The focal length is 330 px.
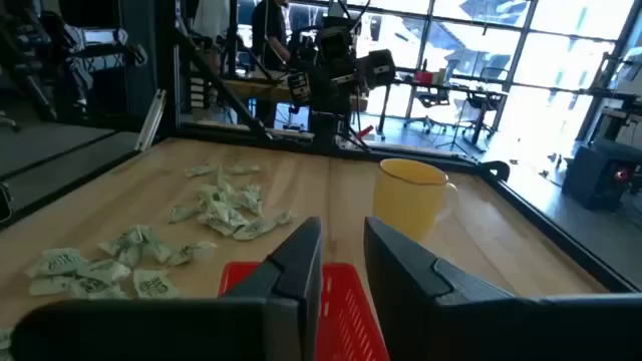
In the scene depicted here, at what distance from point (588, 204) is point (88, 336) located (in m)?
3.993

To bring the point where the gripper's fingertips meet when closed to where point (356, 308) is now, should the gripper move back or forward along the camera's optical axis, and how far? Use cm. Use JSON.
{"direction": "forward", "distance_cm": 15.2}

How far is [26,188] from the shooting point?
18.55 inches

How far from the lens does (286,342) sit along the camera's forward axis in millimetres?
43

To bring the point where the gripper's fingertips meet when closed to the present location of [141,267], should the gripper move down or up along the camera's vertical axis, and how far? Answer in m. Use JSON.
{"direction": "down", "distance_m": 0.073}

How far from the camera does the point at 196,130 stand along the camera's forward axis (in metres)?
0.771

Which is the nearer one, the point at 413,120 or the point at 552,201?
the point at 552,201

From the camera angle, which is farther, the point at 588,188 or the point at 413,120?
the point at 413,120

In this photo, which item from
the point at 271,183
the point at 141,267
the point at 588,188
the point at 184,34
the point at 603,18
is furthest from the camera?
the point at 603,18

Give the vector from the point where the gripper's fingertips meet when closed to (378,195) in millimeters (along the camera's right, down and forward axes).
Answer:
(65, 1, 312)

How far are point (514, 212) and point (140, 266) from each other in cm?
59.5

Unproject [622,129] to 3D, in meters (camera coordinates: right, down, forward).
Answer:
(3.171, -0.520, 3.387)

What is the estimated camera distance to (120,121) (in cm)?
79.0

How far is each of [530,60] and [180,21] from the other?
4791mm

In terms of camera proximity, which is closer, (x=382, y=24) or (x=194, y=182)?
(x=194, y=182)

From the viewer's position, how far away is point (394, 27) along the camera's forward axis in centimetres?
427.2

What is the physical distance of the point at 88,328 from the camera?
3.4cm

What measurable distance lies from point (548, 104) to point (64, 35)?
16.513 feet

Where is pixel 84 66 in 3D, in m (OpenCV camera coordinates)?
(-0.571, -0.274, 0.786)

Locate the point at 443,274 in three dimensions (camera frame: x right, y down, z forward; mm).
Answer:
(26, 20, 68)

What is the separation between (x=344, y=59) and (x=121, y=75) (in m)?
0.845

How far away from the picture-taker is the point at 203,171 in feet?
1.921

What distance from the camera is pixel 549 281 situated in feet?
1.314

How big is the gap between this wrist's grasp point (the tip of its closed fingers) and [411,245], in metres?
0.028

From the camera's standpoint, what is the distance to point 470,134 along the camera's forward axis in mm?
4390

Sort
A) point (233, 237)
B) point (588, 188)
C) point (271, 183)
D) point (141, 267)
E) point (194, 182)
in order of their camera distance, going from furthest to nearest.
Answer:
point (588, 188), point (271, 183), point (194, 182), point (233, 237), point (141, 267)

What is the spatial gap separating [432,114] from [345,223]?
4.242 metres
